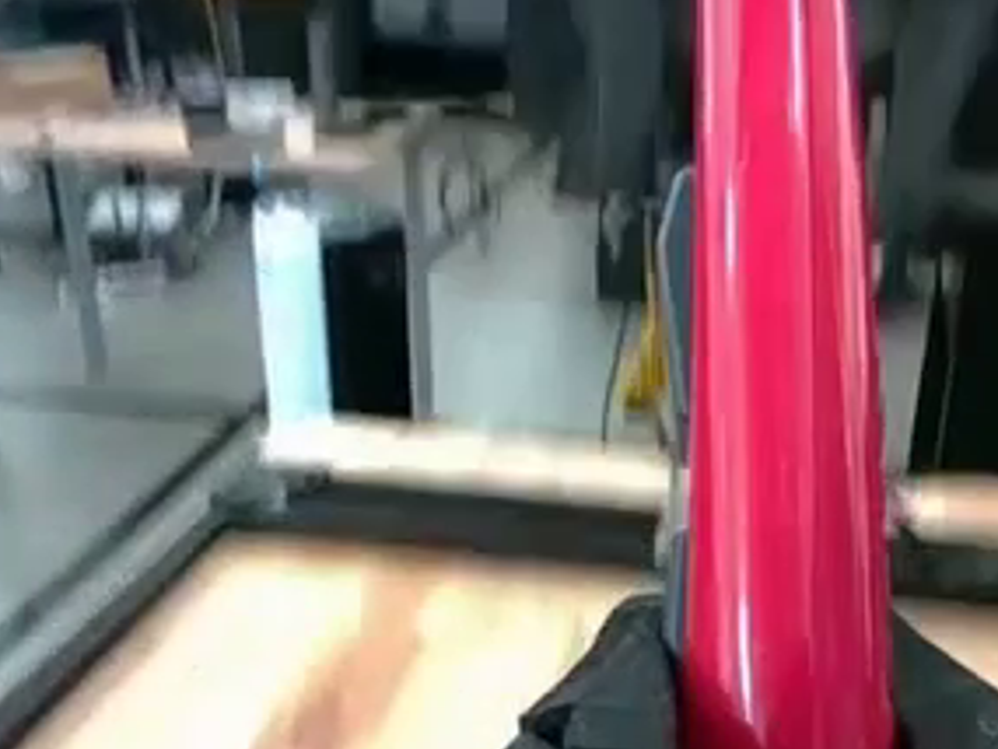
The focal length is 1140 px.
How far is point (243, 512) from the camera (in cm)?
74.1
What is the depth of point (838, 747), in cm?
7.9
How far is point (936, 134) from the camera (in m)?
0.199
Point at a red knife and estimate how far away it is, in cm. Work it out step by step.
Pixel: (765, 393)
Opposite edges: (691, 427), (880, 427)
Apparent span = 880 - 691 = 189 px
Physical span ~ 1.4 cm
Depth = focal length * physical span / apparent span = 1140 * 1.4 / 189 = 8.4 cm
